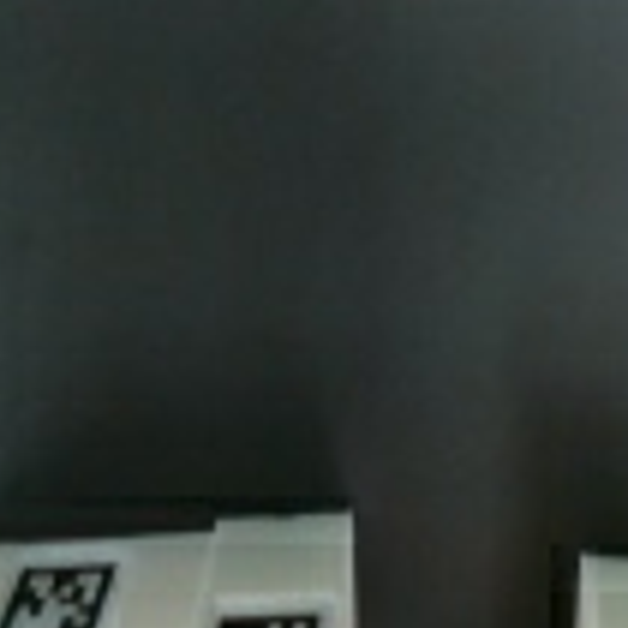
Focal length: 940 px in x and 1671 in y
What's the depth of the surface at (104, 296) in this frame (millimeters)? ~213 millimeters.
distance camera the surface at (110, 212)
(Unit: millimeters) ~209 millimeters.
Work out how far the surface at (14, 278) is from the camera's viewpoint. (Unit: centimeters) ~21.4 centimeters.
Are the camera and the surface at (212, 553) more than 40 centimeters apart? No.
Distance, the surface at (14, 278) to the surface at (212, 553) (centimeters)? ~5.3 centimeters.
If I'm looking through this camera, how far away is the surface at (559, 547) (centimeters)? ~21.3 centimeters.
